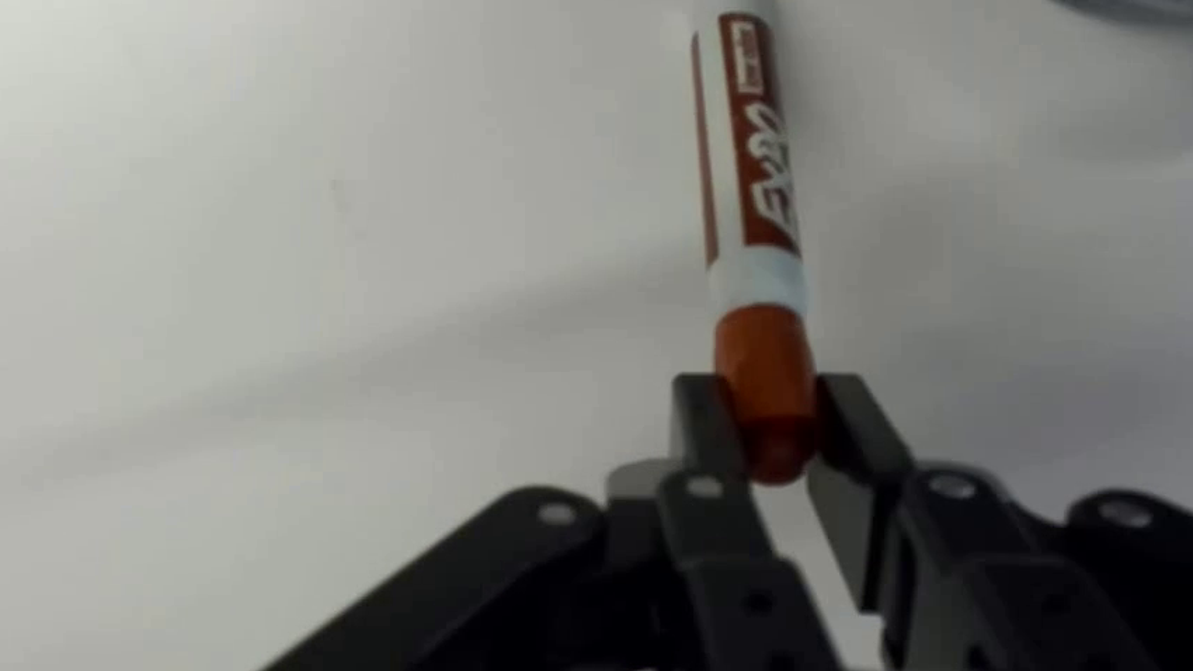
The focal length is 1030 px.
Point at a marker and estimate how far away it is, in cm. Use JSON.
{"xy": [754, 271], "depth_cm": 17.1}
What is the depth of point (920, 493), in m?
0.126
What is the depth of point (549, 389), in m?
0.257
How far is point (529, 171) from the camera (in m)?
0.243
